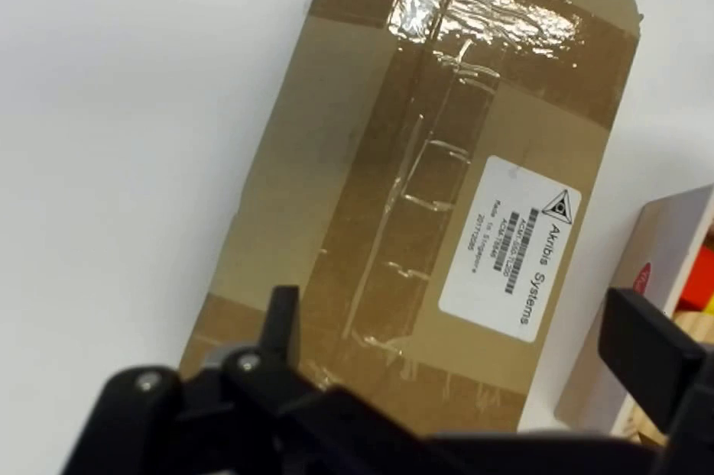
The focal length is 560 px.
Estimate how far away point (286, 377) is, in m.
0.110
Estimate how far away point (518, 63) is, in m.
0.271
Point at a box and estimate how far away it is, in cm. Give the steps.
Pixel: (436, 137)
Endpoints: (266, 128), (577, 226)
Apparent size = √((577 - 266)² + (226 - 128)²) = 326 px
Actual size ≈ 15.8 cm
Depth = focal length × actual size / apparent size = 560 × 15.8 / 326 = 27.1 cm
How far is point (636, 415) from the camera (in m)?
0.249
